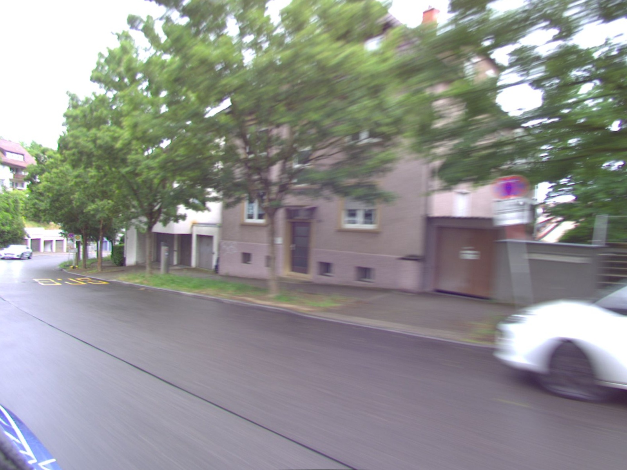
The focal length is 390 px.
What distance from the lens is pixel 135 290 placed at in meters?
15.2

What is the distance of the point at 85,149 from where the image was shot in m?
15.0

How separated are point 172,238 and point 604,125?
90.3 feet

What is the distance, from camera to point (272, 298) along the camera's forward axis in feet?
37.9

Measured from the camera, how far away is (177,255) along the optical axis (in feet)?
92.2

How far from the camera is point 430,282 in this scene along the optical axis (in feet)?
41.1

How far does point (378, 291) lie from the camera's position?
41.5 feet

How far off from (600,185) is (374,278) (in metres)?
10.5

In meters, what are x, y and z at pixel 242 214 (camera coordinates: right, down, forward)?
(-3.39, -0.96, 18.95)

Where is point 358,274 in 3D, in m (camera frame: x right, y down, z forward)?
(1.66, 1.43, 14.36)

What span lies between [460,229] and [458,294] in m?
2.01

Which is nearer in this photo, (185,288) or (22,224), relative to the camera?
(185,288)

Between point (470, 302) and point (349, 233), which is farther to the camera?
point (349, 233)

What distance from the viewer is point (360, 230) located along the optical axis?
14.1 meters

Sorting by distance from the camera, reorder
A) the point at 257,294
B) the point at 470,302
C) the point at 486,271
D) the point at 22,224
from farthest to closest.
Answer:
the point at 22,224 > the point at 257,294 > the point at 486,271 > the point at 470,302

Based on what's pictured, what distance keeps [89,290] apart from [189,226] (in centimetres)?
1155

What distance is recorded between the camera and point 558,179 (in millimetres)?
8379

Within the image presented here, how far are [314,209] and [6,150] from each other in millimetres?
84509

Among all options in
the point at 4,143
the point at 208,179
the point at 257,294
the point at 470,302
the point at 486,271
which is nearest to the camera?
the point at 470,302

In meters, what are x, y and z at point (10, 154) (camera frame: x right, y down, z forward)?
(-56.25, -14.66, 74.47)

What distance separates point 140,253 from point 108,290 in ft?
56.3

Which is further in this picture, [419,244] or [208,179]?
[208,179]

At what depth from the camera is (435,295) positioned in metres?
11.9
